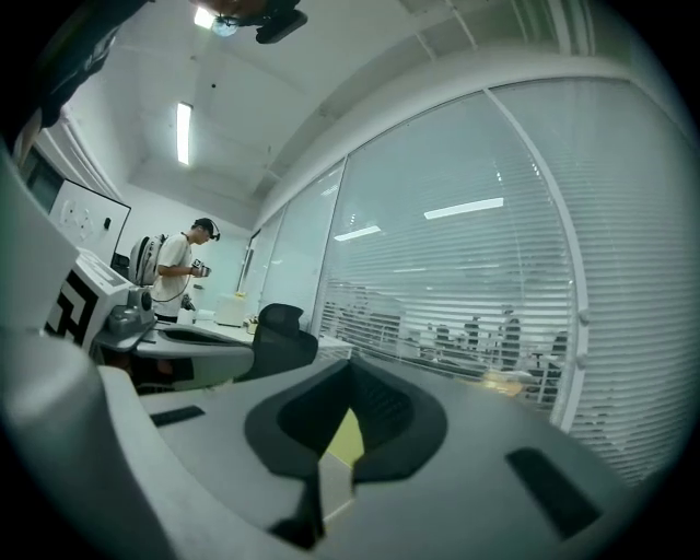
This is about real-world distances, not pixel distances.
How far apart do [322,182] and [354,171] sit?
1.471 ft

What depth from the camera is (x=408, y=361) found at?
51.7 centimetres

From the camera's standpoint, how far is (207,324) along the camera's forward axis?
1.07 metres

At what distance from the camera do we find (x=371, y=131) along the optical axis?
3.323 feet

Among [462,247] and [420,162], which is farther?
[420,162]

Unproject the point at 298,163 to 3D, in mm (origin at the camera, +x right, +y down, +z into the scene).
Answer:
(-836, -1784, 2190)

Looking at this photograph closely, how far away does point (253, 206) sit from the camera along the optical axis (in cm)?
324.6

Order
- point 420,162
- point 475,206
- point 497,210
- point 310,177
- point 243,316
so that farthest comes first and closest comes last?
point 310,177
point 243,316
point 420,162
point 475,206
point 497,210

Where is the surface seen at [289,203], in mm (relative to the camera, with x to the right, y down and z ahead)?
(-773, -921, 1863)

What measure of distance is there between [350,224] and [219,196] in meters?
3.59

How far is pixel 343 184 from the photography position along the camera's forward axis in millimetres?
1075

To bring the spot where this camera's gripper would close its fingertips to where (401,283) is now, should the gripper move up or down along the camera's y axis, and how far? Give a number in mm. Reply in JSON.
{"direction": "up", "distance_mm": 34}

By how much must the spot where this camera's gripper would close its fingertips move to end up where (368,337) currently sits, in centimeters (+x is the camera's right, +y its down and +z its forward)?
(7.2, 18.9, 54.9)

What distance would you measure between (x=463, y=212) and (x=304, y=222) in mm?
1187

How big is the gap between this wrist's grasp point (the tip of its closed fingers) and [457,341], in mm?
474

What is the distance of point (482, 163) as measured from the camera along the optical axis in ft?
1.50

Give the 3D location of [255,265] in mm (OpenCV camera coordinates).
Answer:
(-1441, -200, 2255)

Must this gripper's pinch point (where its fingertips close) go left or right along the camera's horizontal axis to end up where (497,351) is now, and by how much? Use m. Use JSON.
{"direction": "right", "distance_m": 0.403}

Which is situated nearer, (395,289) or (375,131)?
(395,289)

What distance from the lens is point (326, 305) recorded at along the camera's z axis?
0.88m

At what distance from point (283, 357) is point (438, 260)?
2.835 ft

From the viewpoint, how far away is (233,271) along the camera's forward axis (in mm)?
2961

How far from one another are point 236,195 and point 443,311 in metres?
4.21

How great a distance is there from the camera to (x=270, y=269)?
5.448 ft

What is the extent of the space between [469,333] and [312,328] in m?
0.76

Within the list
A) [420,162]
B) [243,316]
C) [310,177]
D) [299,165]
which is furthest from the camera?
[299,165]

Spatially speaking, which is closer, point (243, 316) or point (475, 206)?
point (475, 206)
